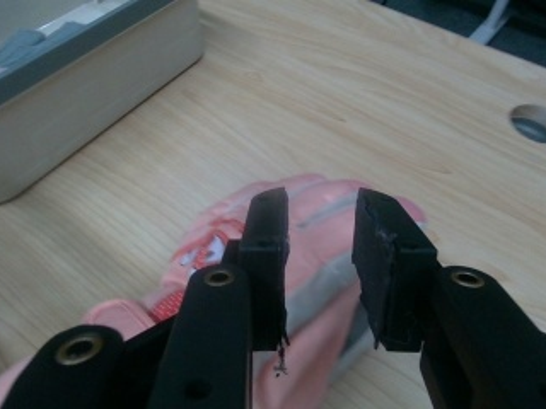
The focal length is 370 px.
greater camera distance (pixel x=336, y=348, pixel x=524, y=31) = Pixel x=524, y=31
estimated 3D distance, pixel x=371, y=91 to pixel x=524, y=31 = 60in
far object pixel x=478, y=314 vs pixel x=432, y=133 = Pixel x=432, y=133
true distance pixel x=336, y=348 to pixel x=263, y=319 = 4in
nearest to cam (pixel x=58, y=217|pixel x=371, y=91) = Pixel x=58, y=217
depth to pixel x=263, y=319 = 3in
